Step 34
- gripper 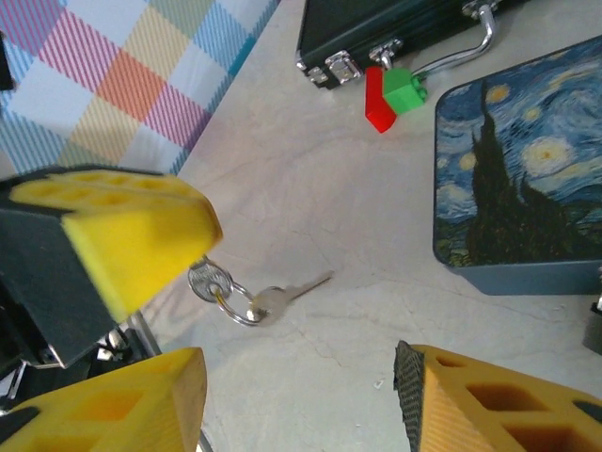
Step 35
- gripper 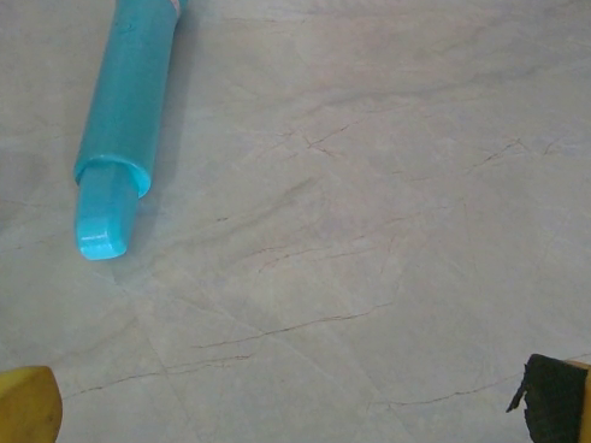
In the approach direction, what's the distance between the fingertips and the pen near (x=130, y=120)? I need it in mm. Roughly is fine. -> 136 millimeters
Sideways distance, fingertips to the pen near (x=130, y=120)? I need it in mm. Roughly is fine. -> 71 millimeters to the left
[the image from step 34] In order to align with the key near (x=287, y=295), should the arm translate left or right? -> left
